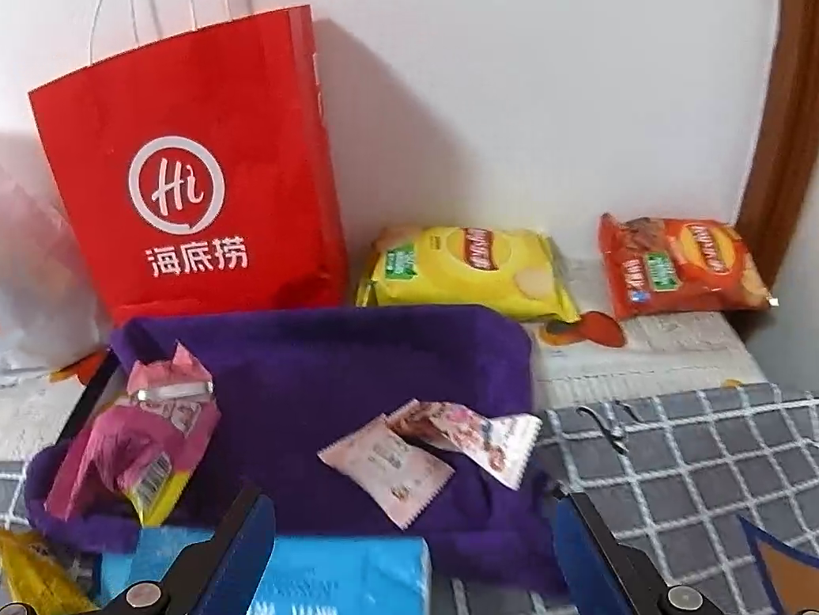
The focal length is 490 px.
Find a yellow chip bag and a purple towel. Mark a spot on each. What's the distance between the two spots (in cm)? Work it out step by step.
Yellow chip bag: pixel (503, 271), depth ≈ 42.1 cm
Purple towel: pixel (301, 378), depth ≈ 37.9 cm
Difference across the image ≈ 19.3 cm
Depth difference = 42.1 − 37.9 = 4.2 cm
Total distance = √(difference across the image² + depth difference²) = √(19.3² + 4.2²) = 19.8 cm
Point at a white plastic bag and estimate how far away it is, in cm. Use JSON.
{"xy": [29, 310], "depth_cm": 34.9}
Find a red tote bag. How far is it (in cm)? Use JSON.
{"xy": [187, 149], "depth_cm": 30.5}
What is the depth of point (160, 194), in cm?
32.8
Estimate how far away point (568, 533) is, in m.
0.099
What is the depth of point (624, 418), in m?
0.329
